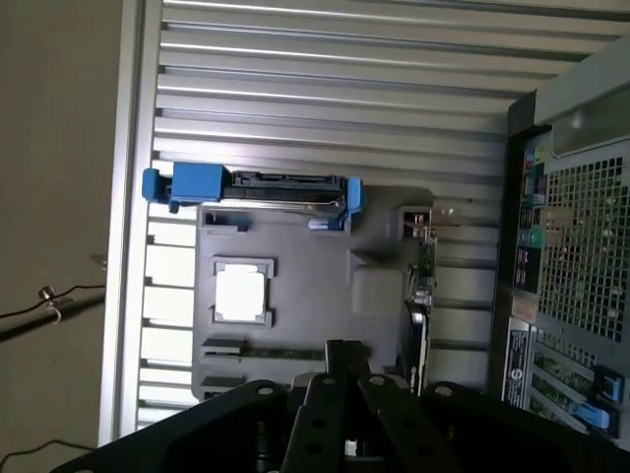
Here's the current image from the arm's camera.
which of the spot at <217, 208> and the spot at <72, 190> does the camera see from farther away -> the spot at <72, 190>
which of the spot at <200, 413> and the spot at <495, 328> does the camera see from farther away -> the spot at <495, 328>
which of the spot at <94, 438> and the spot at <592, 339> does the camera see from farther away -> the spot at <94, 438>
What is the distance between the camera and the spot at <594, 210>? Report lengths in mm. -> 253 mm
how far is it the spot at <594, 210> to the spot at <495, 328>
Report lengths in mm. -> 142 mm
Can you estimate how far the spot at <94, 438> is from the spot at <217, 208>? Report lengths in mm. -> 1369 mm
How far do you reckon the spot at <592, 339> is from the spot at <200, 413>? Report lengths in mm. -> 258 mm
